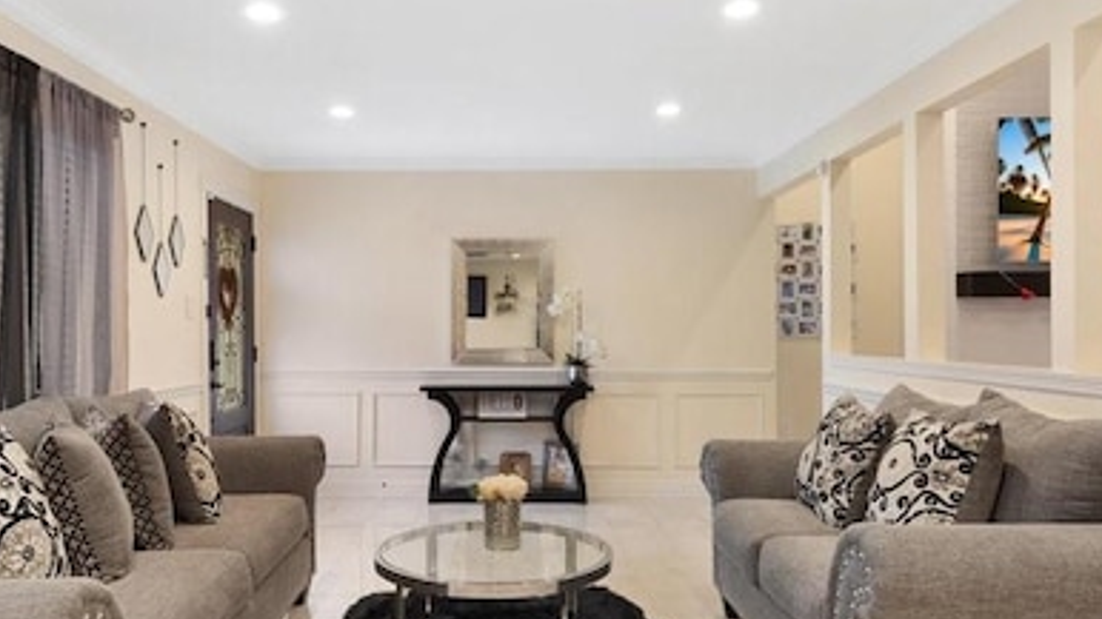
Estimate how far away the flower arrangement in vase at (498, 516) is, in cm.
309.6
